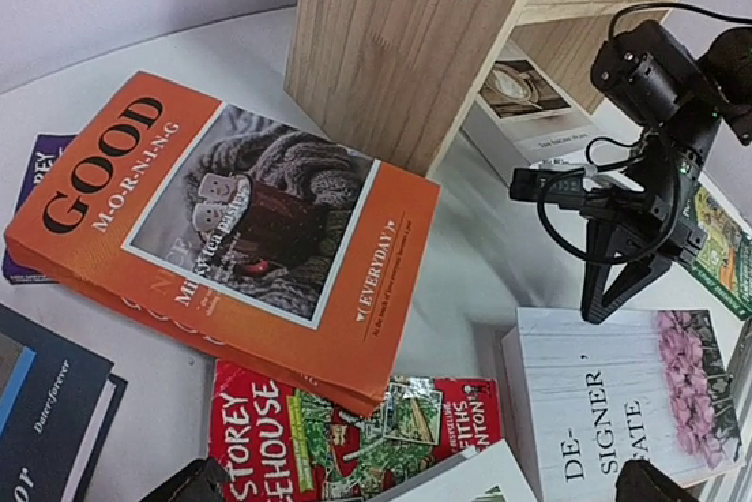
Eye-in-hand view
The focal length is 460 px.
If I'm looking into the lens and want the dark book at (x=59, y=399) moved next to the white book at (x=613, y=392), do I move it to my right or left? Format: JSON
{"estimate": "left"}
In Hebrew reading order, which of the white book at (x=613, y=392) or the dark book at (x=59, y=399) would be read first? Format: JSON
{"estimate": "the white book"}
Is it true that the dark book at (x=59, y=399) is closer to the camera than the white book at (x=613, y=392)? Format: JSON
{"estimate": "yes"}
